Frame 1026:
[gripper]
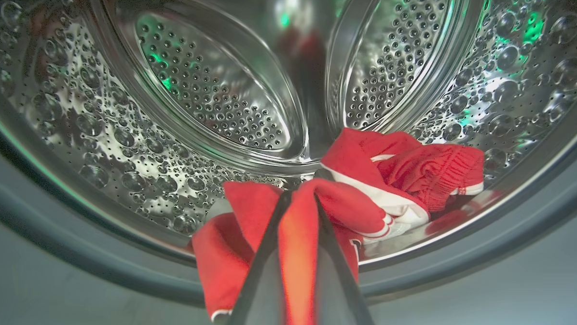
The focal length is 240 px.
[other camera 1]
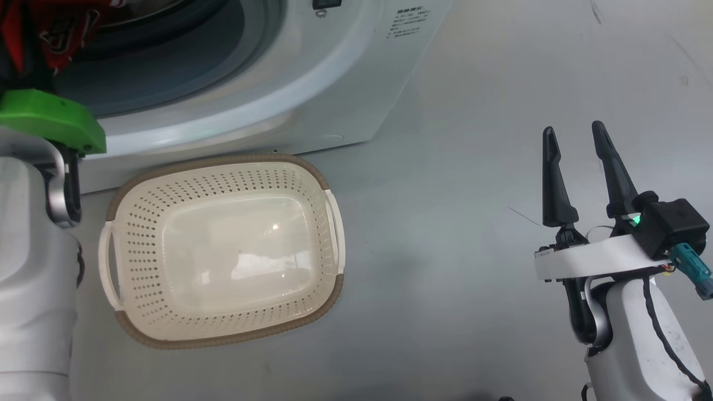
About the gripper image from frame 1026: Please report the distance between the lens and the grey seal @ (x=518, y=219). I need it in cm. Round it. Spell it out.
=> twelve centimetres
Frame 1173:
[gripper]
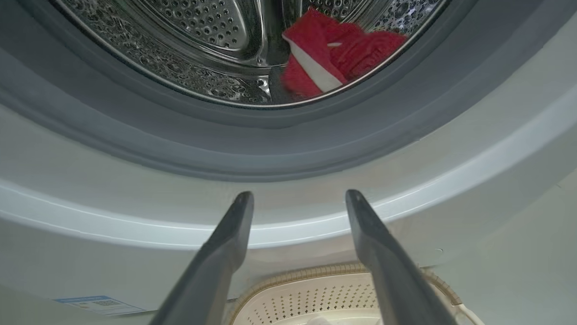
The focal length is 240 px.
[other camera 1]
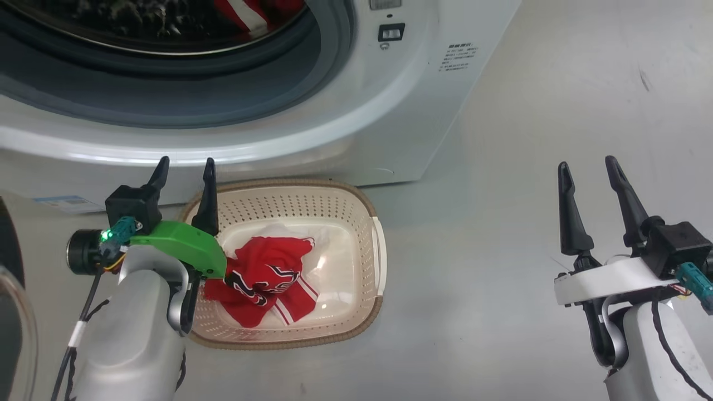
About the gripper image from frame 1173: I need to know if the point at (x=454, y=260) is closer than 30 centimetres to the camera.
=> nope
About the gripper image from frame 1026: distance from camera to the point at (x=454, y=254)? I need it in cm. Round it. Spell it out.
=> fourteen centimetres
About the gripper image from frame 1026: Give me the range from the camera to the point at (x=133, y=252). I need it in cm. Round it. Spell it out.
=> fourteen centimetres
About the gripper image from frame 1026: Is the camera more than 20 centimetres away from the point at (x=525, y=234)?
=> nope
